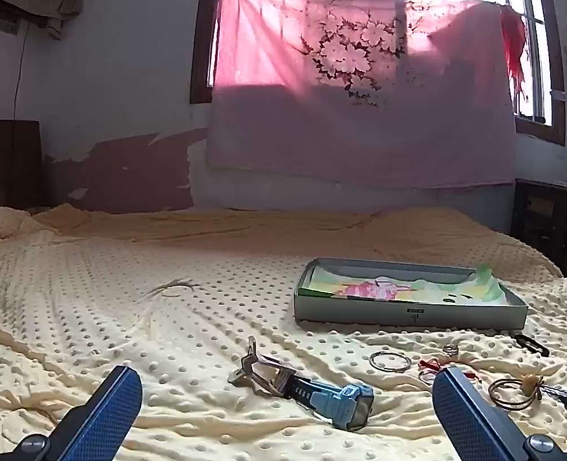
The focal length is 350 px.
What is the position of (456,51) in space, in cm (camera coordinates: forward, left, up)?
(122.5, -73.7, 80.3)

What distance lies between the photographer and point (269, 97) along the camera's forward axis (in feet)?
4.42

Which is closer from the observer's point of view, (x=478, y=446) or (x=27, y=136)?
(x=478, y=446)

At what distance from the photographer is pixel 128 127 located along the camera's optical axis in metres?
1.43

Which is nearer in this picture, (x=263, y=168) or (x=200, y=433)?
(x=200, y=433)

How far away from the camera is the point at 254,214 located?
133.8 centimetres

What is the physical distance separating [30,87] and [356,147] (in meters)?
1.65

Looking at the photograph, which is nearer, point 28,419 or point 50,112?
point 28,419

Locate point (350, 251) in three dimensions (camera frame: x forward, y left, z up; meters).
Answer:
(1.031, -0.201, -0.062)

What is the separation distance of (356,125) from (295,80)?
1.008 ft

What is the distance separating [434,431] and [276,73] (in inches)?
54.48

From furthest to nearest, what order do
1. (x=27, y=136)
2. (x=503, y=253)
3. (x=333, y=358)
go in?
(x=27, y=136) > (x=503, y=253) > (x=333, y=358)

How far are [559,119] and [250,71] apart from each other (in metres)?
1.46

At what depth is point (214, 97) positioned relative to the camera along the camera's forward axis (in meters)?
1.36

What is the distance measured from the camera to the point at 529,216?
1180mm

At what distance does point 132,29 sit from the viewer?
1.33m

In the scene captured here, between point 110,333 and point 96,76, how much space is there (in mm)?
1535

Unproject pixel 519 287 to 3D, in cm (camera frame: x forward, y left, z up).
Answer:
(53.6, -44.3, -9.3)

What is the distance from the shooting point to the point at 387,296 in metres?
0.54

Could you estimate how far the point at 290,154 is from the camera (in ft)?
4.50

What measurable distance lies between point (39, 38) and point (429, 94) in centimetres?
192.5

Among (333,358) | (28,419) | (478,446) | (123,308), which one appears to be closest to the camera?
(478,446)

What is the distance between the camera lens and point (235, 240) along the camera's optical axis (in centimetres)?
112.0
